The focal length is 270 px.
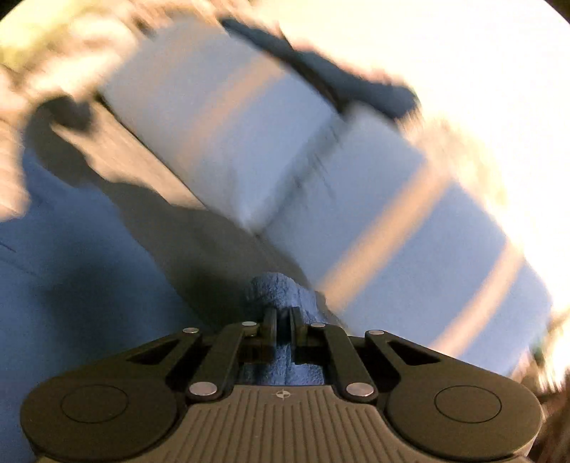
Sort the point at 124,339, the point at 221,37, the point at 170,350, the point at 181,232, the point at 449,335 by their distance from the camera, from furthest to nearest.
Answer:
the point at 221,37
the point at 449,335
the point at 181,232
the point at 124,339
the point at 170,350

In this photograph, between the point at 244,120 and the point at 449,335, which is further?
the point at 244,120

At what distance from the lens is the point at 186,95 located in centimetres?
46.1

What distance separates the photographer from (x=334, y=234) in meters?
0.433

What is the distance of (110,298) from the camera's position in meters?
0.224

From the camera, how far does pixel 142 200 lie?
324mm

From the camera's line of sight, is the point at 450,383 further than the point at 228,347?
No

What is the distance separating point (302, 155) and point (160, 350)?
443 millimetres

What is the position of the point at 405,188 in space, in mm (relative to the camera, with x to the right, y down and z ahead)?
(197, -96, 394)

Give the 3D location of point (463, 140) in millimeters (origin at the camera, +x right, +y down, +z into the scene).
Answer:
(380, -229, 437)

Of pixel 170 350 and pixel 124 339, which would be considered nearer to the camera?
pixel 170 350

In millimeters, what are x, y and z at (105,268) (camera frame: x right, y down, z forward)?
(-191, 21, 239)

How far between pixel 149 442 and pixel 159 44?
725mm

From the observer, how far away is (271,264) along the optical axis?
35.4 centimetres

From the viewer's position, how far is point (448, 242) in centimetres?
37.5

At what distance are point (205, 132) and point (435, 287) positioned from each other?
50.1cm

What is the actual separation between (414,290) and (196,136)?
0.491m

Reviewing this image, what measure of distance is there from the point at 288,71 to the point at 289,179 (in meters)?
0.226

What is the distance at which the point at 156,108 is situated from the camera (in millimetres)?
484

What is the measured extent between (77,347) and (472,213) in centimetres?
55.8

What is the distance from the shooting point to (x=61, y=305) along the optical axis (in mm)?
182

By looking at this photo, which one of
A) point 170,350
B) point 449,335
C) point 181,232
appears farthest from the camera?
point 449,335

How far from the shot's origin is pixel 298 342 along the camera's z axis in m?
0.095
